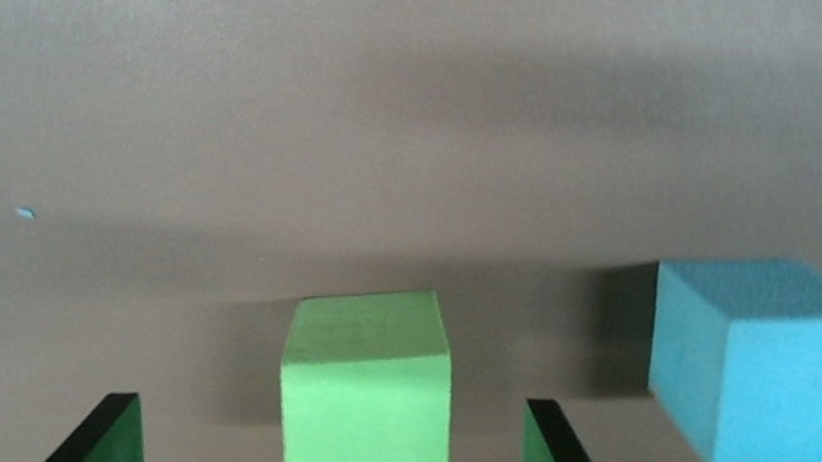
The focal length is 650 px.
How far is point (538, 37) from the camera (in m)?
0.259
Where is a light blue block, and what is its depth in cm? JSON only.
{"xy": [772, 357], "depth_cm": 22.7}
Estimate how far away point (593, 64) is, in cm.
26.1
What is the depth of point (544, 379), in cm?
29.4
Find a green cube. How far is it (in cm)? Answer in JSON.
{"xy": [365, 357], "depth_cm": 22.8}
